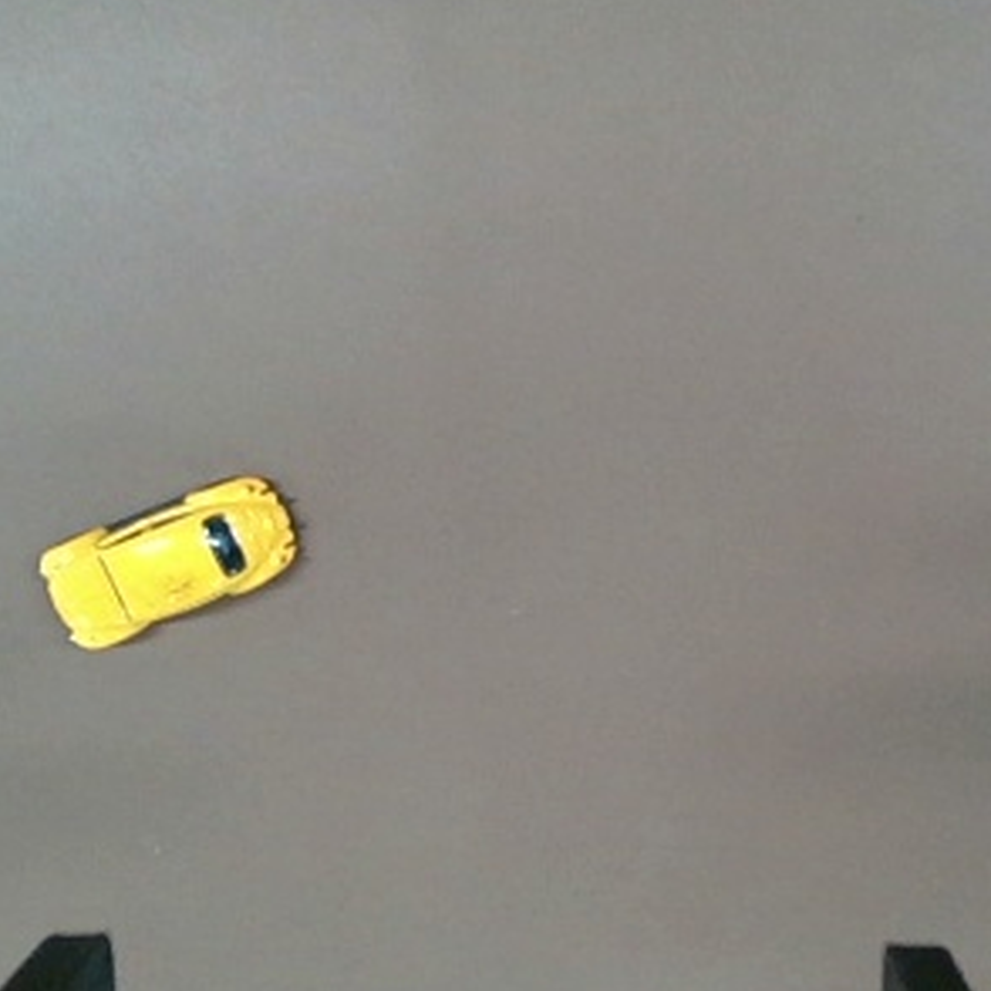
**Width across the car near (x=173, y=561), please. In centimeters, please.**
approx. 4.4 centimeters

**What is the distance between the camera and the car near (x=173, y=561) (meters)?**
approx. 0.523 meters

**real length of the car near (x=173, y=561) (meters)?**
approx. 0.103 meters

